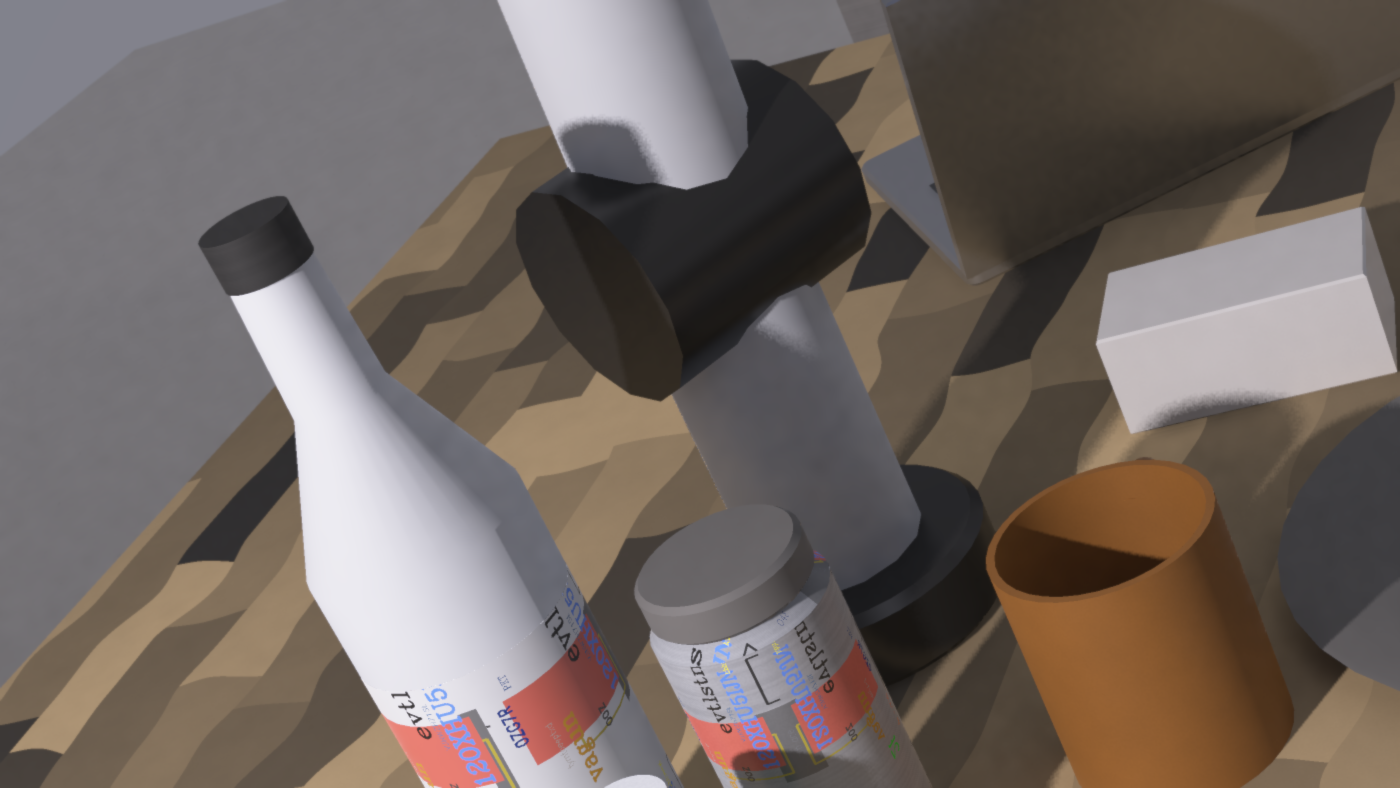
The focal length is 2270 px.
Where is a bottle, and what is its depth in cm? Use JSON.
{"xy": [429, 549], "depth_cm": 69.6}
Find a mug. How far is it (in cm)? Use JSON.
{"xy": [1147, 641], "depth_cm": 72.3}
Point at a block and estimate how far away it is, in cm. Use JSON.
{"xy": [1248, 322], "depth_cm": 93.1}
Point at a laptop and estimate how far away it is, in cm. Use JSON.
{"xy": [1102, 107], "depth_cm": 110.7}
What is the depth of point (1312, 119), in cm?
116.4
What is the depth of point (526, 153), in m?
1.672
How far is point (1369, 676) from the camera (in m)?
0.748
